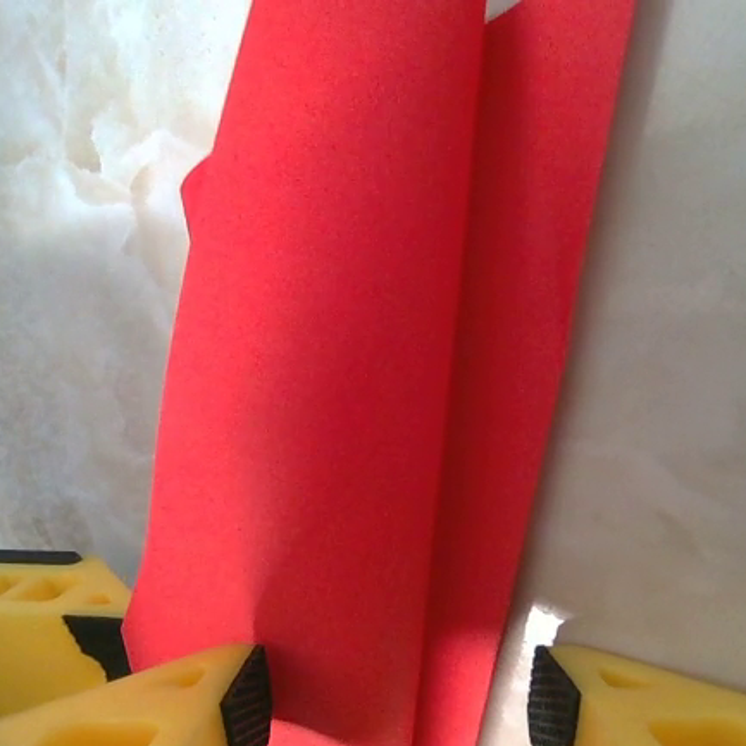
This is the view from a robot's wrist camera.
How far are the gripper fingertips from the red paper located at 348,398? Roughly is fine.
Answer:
Looks like 0.04 metres.
